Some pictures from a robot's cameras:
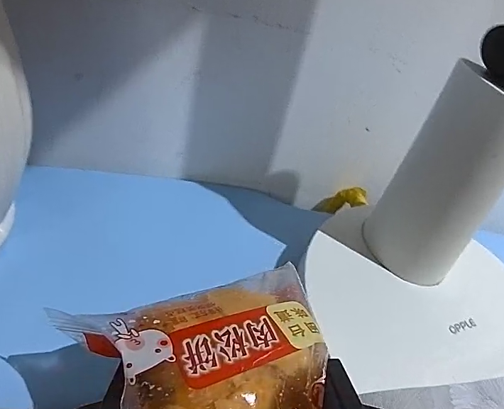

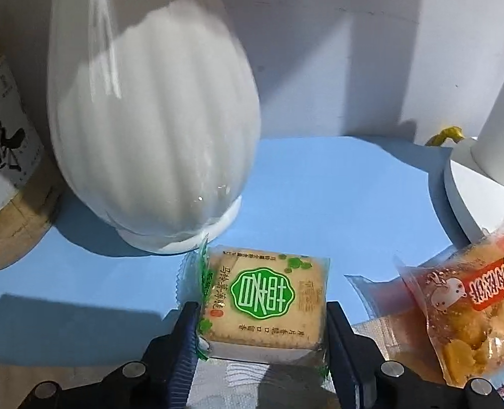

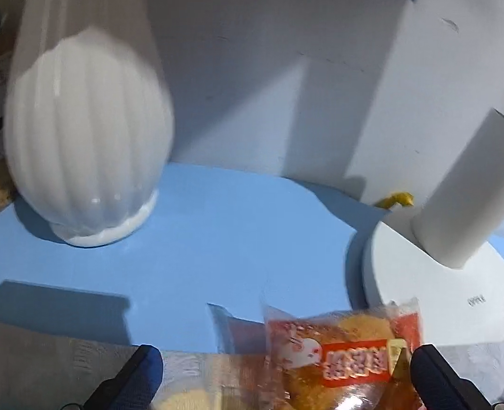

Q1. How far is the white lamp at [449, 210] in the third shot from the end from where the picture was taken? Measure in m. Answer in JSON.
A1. {"answer_m": 0.178}

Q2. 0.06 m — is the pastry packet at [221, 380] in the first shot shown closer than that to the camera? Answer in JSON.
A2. {"answer": false}

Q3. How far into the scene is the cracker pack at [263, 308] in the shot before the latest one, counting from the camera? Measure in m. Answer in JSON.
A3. {"answer_m": 0.111}

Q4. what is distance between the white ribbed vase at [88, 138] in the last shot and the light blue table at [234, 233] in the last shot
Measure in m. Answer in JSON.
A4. {"answer_m": 0.102}

